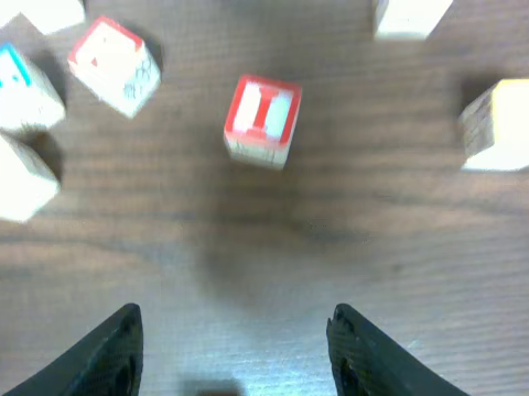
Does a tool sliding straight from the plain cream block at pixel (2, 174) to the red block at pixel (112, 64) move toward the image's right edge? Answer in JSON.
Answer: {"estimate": "yes"}
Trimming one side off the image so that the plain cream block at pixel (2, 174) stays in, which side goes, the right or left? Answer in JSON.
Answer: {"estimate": "right"}
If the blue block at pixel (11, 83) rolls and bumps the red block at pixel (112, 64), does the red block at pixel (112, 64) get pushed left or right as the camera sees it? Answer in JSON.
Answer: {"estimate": "right"}
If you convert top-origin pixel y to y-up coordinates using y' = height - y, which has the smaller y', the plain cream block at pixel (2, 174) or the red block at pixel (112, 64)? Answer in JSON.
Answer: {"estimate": "the plain cream block"}
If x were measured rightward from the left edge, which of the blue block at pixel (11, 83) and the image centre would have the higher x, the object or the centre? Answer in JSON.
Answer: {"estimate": "the centre"}
